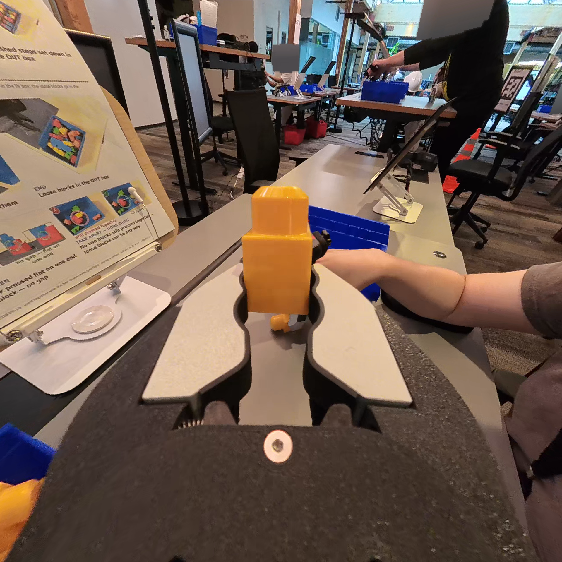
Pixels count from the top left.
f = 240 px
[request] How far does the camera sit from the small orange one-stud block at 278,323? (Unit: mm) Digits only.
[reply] 422
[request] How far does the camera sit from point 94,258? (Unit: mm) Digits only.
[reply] 313
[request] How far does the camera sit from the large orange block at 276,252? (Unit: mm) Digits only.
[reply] 106
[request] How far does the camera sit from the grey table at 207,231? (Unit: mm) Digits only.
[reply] 688
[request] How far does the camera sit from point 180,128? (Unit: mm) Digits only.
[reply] 2252
